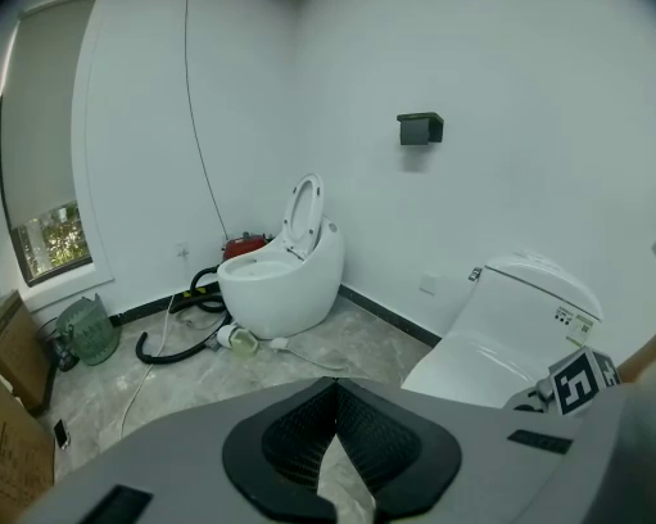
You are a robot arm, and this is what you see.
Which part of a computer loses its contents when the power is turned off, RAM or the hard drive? RAM
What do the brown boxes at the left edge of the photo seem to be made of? They seem to be made of cardboard.
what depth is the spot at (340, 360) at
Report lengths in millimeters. 882 mm
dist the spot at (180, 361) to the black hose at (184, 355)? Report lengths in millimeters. 42 mm
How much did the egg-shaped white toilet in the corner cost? The photo can't show what the toilet cost, so I can't tell.
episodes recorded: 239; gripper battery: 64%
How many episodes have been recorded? 239 episodes
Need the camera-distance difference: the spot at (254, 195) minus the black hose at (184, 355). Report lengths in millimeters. 648 mm
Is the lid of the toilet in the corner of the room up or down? The lid is up.
